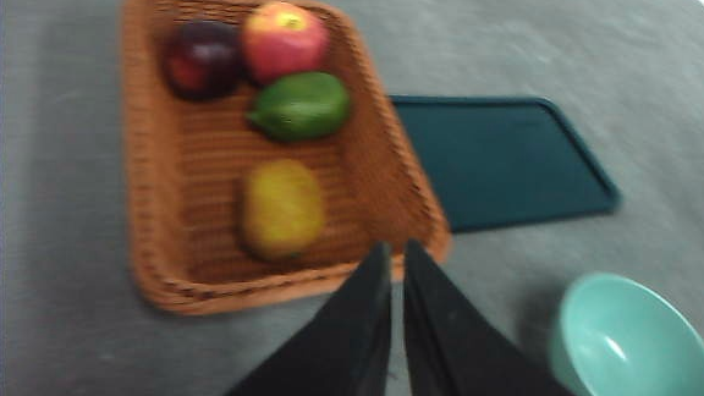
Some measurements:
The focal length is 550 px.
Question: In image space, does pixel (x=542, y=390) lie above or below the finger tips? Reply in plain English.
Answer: Pixel (x=542, y=390) appears below the finger tips in the image.

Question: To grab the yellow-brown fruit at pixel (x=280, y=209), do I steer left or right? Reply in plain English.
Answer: Hmm, left.

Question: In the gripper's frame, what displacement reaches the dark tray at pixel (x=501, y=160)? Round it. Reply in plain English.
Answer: Move 0.10 m to the right, 0.16 m down and 0.40 m forward.

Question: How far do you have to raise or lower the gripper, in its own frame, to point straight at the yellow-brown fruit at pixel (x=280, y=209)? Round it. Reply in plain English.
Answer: The gripper's vertical error to the yellow-brown fruit at pixel (x=280, y=209), expressed in its own frame, is 0.11 m down.

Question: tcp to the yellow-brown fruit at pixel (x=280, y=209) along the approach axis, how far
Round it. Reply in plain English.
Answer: Approx. 0.21 m.

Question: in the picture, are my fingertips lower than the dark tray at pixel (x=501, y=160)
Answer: Yes.

